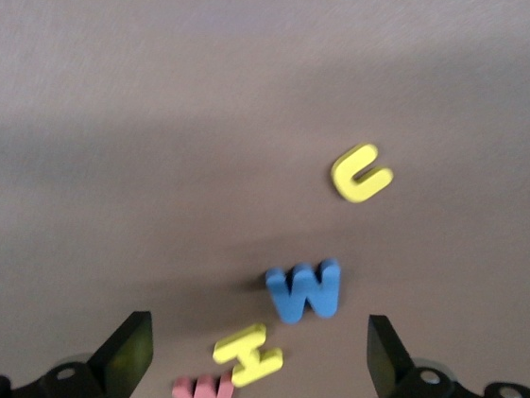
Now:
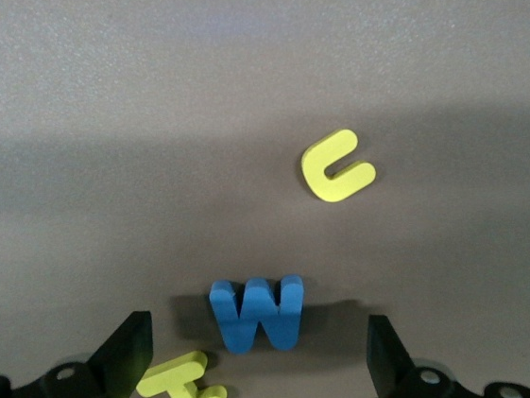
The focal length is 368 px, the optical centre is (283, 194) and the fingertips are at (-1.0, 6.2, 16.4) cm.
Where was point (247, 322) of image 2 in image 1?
[297, 299]
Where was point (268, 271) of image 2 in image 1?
[309, 254]
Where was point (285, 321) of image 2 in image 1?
[327, 296]
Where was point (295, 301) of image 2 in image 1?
[333, 279]
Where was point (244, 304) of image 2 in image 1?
[293, 285]
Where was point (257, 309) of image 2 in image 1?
[304, 288]
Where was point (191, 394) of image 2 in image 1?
[255, 357]
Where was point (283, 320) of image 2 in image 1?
[325, 295]
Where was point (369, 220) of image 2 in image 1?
[388, 212]
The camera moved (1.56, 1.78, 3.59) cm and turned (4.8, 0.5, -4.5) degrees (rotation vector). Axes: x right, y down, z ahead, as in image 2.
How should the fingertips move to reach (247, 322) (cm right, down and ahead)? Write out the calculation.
In image 1: (297, 299)
Lens distortion: small
Without the rotation = (297, 299) rotated by (-4.8, -0.5, 4.5) degrees = (284, 334)
Disparity in x = 284 − 247 = 37 px
Pixels from centre = 284 − 283 = 1 px
Depth = (focal length × move right − pixels from centre × move ahead) / disparity = (368 × 1.56 − 1 × 3.59) / 37 = (574.08 − 3.59) / 37 = 570.49 / 37 = 15.4 cm
Right of the camera = (x − centre x) × depth / focal length = (247 − 283) × 15.4 / 368 = -1.5 cm
Down from the camera = (y − centre y) × depth / focal length = (322 − 194) × 15.4 / 368 = 5.4 cm
From the fingertips = (right, down, depth) − fingertips = (-1.5, 5.4, 15.4) − (-1.0, 6.2, 16.4) = (-0.5, -0.8, -1.0) cm
Between the fingers? yes
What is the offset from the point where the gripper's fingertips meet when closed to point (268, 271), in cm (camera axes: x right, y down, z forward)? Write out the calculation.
In image 1: (309, 254)
Lens distortion: small
Without the rotation = (309, 254) rotated by (-4.8, -0.5, 4.5) degrees = (300, 288)
Disparity in x = 300 − 268 = 32 px
Pixels from centre = 300 − 283 = 17 px
Depth = (focal length × move right − pixels from centre × move ahead) / disparity = (368 × 1.56 − 17 × 3.59) / 32 = (574.08 − 61.03) / 32 = 513.05 / 32 = 16.0 cm
Right of the camera = (x − centre x) × depth / focal length = (268 − 283) × 16.0 / 368 = -0.7 cm
Down from the camera = (y − centre y) × depth / focal length = (271 − 194) × 16.0 / 368 = 3.3 cm
From the fingertips = (right, down, depth) − fingertips = (-0.7, 3.3, 16.0) − (-1.0, 6.2, 16.4) = (0.3, -2.9, -0.4) cm
Between the fingers? no
